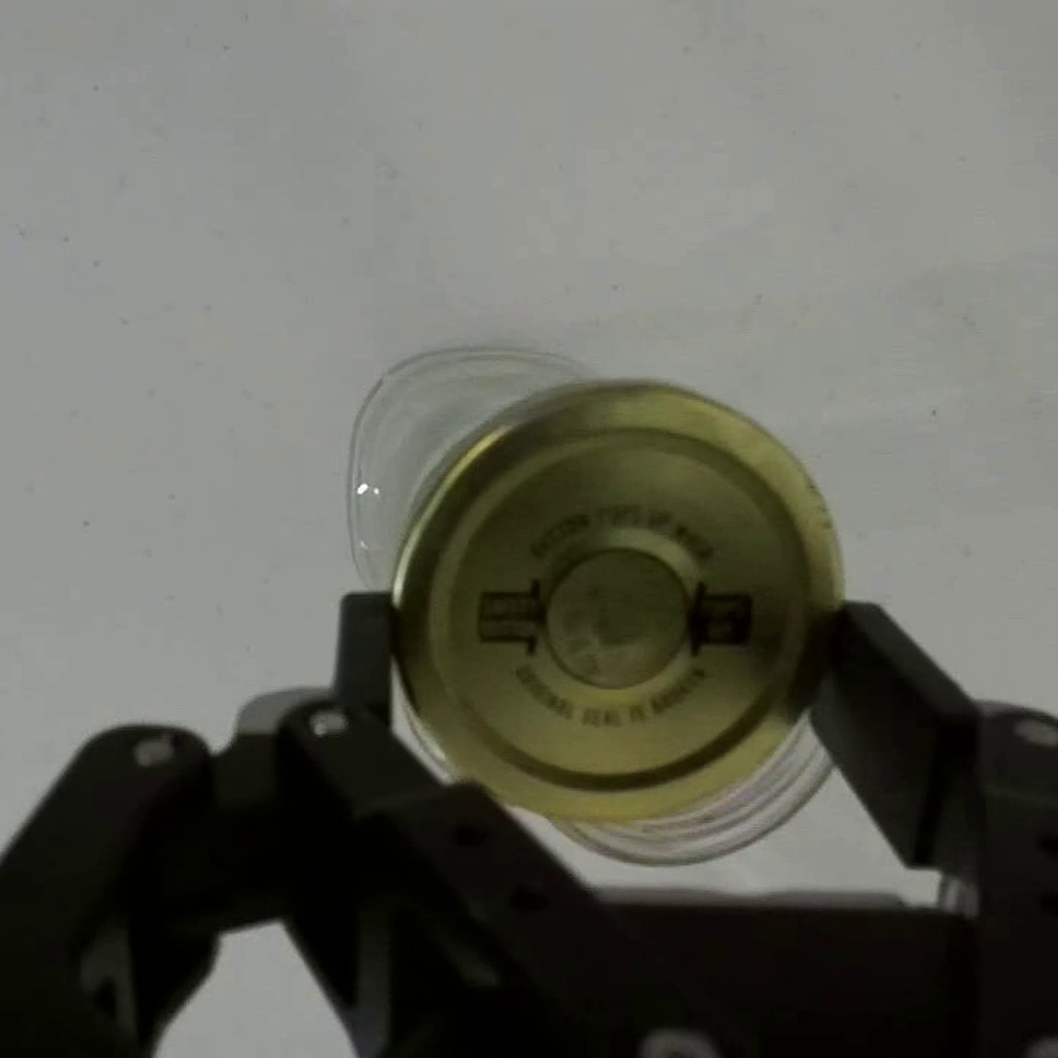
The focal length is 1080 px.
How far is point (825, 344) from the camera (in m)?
0.341
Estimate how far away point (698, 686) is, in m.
0.162
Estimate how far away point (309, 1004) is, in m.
0.375
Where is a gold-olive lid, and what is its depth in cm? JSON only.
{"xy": [620, 548], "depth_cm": 15.5}
